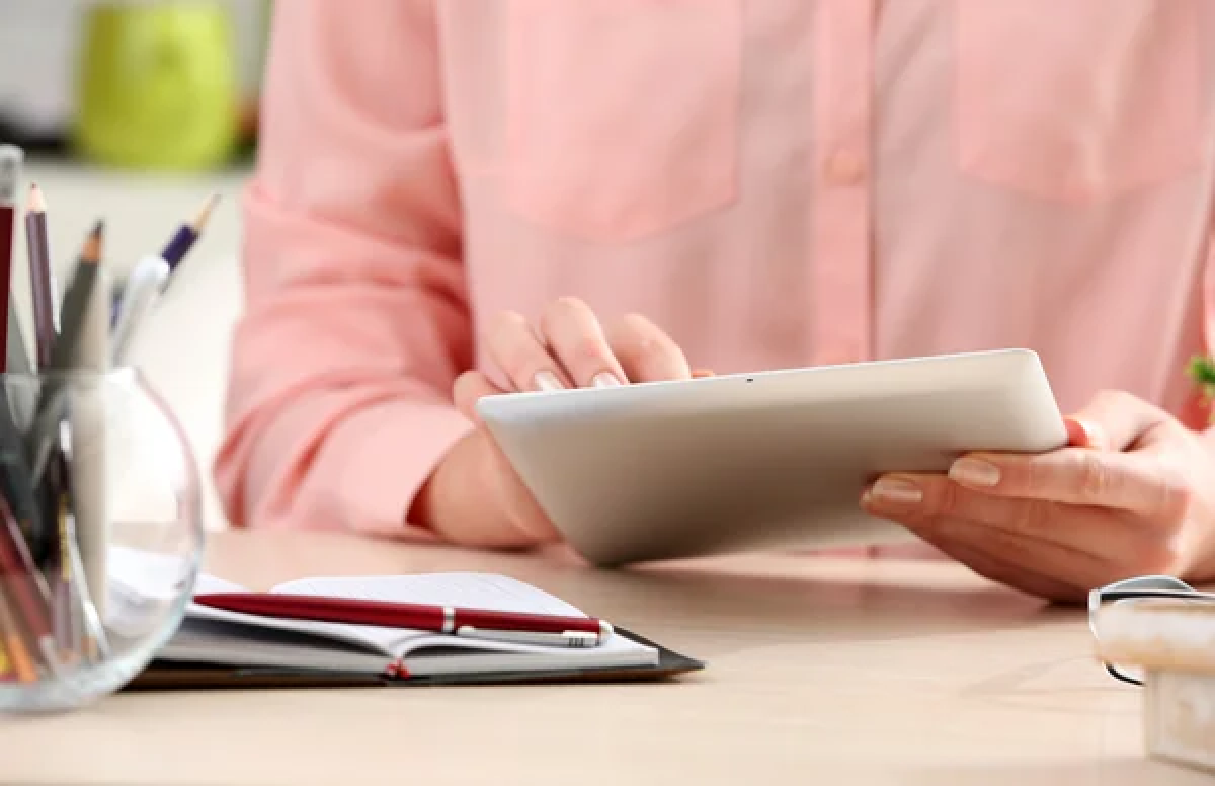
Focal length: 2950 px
Prompt: how far between the open notebook located at (389, 647) and the white tablet located at (762, 448)
Give it in inches.
Response: 8.1 inches

Prompt: The pencil located at (65, 349) is how far from the red pen located at (418, 616) (inches)?
Response: 5.5 inches

Prompt: Would the pencil located at (65, 349) be more than 17 inches from the camera in this shot? Reply YES or NO.
Response: YES

Prompt: What's the 3D distance the spot at pixel (821, 442) to the spot at pixel (841, 15) (inches)?
Response: 15.4 inches

Prompt: Give me the depth of the red pen located at (418, 616). Give it in inches.
Response: 35.3 inches

Prompt: Tell me which of the white tablet located at (762, 448) and the open notebook located at (389, 647) sits nearer to the lens.
Response: the open notebook

Prompt: The spot at pixel (841, 15) or the spot at pixel (938, 481): which one is nearer the camera?
Response: the spot at pixel (938, 481)

Prompt: For the spot at pixel (1043, 296) and the spot at pixel (821, 442), whose distance to the camera is larger?
Response: the spot at pixel (1043, 296)

